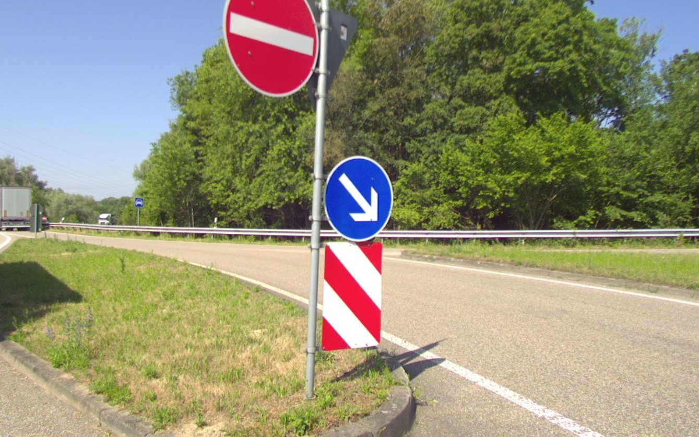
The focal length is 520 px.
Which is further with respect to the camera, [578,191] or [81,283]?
[578,191]

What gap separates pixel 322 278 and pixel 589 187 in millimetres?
22055

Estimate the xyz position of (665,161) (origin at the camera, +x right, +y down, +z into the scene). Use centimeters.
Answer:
(1574, -280, 2783)

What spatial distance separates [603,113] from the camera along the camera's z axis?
45778mm

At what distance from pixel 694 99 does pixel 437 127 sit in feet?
48.7

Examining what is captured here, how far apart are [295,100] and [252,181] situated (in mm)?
6184

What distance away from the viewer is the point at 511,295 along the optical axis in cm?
907

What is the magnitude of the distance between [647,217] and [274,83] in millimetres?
29330

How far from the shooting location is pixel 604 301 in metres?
8.57

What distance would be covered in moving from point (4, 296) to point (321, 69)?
24.1ft

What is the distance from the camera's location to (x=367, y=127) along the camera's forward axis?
123 ft

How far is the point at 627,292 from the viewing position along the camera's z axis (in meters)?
9.51

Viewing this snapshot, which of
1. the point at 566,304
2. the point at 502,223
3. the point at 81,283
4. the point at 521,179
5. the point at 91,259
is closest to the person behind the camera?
the point at 566,304

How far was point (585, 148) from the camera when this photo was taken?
28082mm

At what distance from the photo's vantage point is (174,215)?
42.5 meters

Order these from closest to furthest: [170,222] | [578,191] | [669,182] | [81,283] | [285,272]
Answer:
[81,283] < [285,272] < [578,191] < [669,182] < [170,222]

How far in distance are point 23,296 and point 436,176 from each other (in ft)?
91.2

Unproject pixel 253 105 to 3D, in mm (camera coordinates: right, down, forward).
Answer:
(-6948, -7898, 36795)

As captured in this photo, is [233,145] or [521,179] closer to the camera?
[521,179]

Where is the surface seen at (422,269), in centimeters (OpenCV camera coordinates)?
(177, 122, 1324)

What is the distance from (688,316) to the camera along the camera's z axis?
7422 millimetres

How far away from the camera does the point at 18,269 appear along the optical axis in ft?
38.7

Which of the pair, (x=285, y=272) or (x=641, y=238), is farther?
(x=641, y=238)
